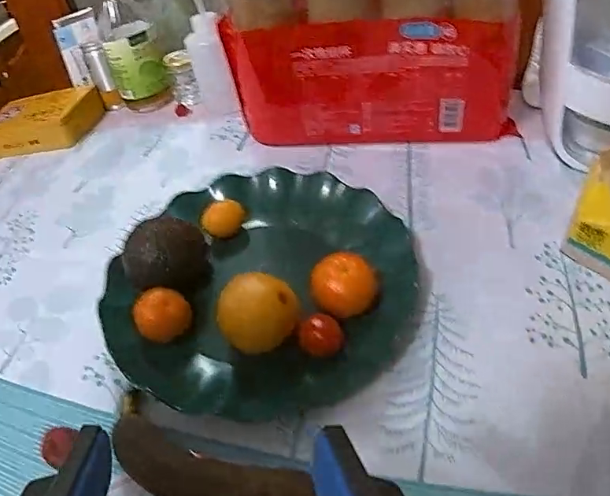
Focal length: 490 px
**Question:** Please determine whether pixel x=602, y=478 is closer to the camera than pixel x=371, y=72. Write 1 for yes and 0 for no.
**Answer:** 1

**Question:** Which of pixel x=296, y=416 and pixel x=526, y=100 is at the greater distance from the camera? Answer in a sentence.
**Answer:** I'd go with pixel x=526, y=100.

**Question:** Which one is farther, camera-wise: pixel x=416, y=210 or pixel x=85, y=172? Tell me briefly.
**Answer:** Looks like pixel x=85, y=172.

**Question:** What's the z-distance of pixel x=297, y=469 from the camera, in centimeters? Round it. Tell me briefly.
**Answer:** Depth: 27 cm.

**Question:** distance pixel x=416, y=210 and pixel x=371, y=72
Measure in centimeters. Round it. Tell me briefly.
**Answer:** Approximately 13 cm.

